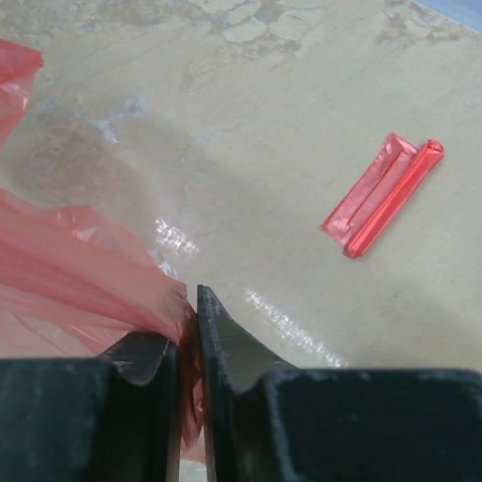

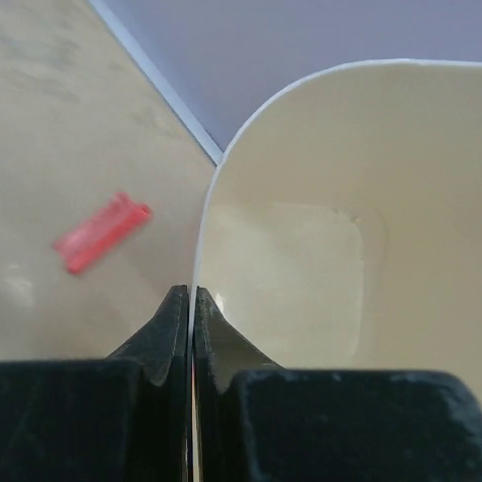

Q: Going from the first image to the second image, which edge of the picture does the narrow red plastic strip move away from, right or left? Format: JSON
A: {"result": "right"}
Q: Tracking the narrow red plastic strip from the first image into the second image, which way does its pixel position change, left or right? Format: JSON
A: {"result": "left"}
